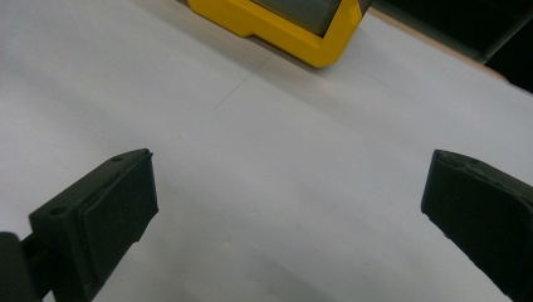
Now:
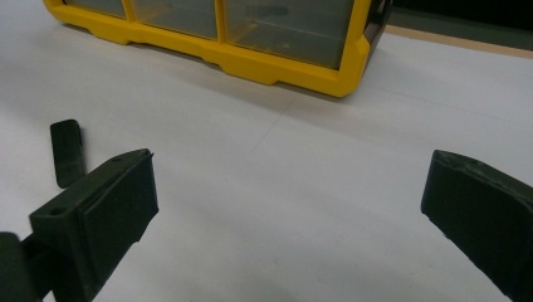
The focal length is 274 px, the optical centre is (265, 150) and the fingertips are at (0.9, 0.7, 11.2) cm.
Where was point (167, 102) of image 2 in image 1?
[115, 28]
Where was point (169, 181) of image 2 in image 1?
[107, 128]
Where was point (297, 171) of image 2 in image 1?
[262, 140]
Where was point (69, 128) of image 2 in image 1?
out of view
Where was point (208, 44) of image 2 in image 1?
out of view
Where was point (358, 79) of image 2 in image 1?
[341, 52]
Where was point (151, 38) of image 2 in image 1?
out of view
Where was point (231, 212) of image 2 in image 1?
[183, 176]
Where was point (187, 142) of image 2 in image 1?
[136, 84]
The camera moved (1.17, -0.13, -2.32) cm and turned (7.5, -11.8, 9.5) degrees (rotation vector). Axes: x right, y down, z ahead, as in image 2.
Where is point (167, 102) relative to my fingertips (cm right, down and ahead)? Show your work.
Match in image 1: (115, 28)
Lens distortion: small
Corrected for the turn = (115, 28) rotated by (-7.5, 11.8, -9.5) degrees = (173, 96)
Parallax in x = 173 - 167 = 6 px, too small to triangulate
Depth ~ 23.9 cm
Right of the camera = (x - centre x) * depth / focal length = (167 - 265) * 23.9 / 274 = -8.5 cm
Down from the camera = (y - centre y) * depth / focal length = (102 - 150) * 23.9 / 274 = -4.2 cm
Offset = (right, down, depth) - fingertips = (-8.5, -4.2, 23.9) - (0.9, 0.7, 11.2) = (-9.4, -4.9, 12.7) cm
Would the fingertips close on that exact spot? no
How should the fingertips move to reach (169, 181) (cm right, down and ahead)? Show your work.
Match in image 1: (107, 128)
Lens distortion: small
Corrected for the turn = (107, 128) rotated by (-7.5, 11.8, -9.5) degrees = (176, 184)
Parallax in x = 176 - 169 = 7 px, too small to triangulate
Depth ~ 17.5 cm
Right of the camera = (x - centre x) * depth / focal length = (169 - 265) * 17.5 / 274 = -6.1 cm
Down from the camera = (y - centre y) * depth / focal length = (181 - 150) * 17.5 / 274 = 2.0 cm
Offset = (right, down, depth) - fingertips = (-6.1, 2.0, 17.5) - (0.9, 0.7, 11.2) = (-7.0, 1.3, 6.3) cm
Would the fingertips close on that exact spot? no
